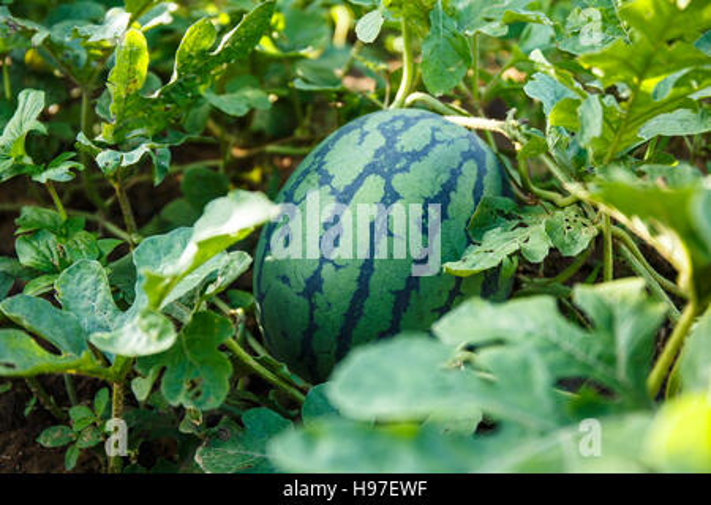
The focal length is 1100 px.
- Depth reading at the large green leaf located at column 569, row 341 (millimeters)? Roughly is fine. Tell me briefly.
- 644 mm or so.
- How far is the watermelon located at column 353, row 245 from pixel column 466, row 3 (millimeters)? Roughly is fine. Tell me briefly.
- Best guess: 229 mm.
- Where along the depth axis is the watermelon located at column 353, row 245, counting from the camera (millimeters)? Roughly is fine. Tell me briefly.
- It's about 858 mm away.
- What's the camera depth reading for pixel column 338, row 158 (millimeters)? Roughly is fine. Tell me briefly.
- 894 mm or so.
